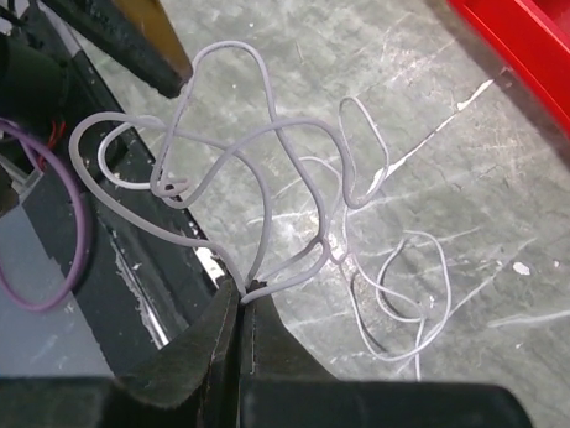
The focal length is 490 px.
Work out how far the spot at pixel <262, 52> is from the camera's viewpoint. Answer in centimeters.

Approx. 33.5 cm.

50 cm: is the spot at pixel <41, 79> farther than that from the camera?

No.

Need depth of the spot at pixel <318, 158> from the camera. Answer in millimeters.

Approx. 303 mm.

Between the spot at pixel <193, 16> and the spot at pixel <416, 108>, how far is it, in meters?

Approx. 0.189 m.

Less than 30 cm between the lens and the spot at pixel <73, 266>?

No.

